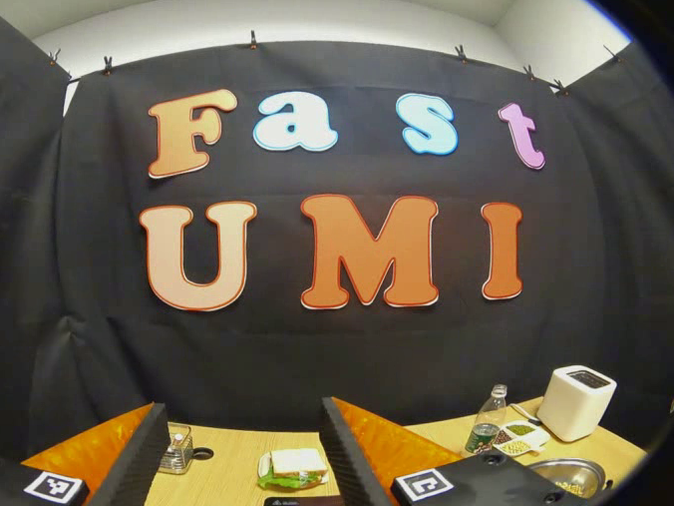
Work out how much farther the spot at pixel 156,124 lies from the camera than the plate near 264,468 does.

With the plate near 264,468 set to zero depth, the spot at pixel 156,124 sits at 29.0cm.

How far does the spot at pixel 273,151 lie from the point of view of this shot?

The depth of the spot at pixel 273,151 is 81.7cm.

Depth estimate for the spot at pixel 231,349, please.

Looking through the camera, the spot at pixel 231,349 is about 75.0cm away.

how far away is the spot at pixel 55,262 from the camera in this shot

The camera is separated from the spot at pixel 55,262 by 61.9cm.

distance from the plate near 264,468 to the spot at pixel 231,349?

The straight-line distance between the plate near 264,468 and the spot at pixel 231,349 is 36.1cm.

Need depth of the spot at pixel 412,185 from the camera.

The spot at pixel 412,185 has a depth from the camera of 84.6cm.

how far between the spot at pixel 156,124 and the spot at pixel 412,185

distance from the spot at pixel 156,124 to the spot at pixel 412,185 is roughly 78.2cm

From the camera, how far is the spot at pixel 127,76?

From where the picture was taken, the spot at pixel 127,76 is about 79.7cm away.

